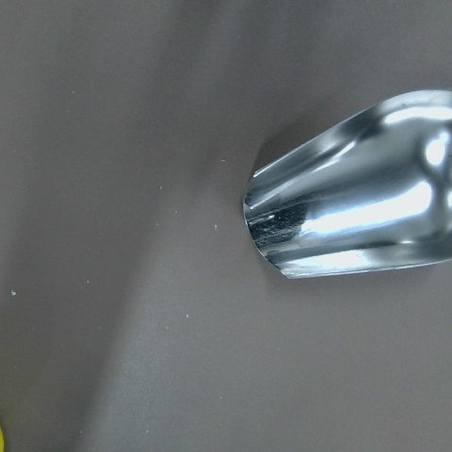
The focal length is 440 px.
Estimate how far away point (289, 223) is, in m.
0.274
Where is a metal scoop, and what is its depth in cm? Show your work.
Position in the image: (371, 212)
Endpoints: (358, 113), (374, 271)
Apparent span = √((374 − 358)² + (271 − 113)²) = 159 px
Real span ≈ 9.7 cm
Distance = focal length × real span ÷ apparent span = 440 × 9.7 ÷ 159 = 26.8 cm
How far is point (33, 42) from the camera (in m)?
0.279
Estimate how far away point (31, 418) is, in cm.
30.5
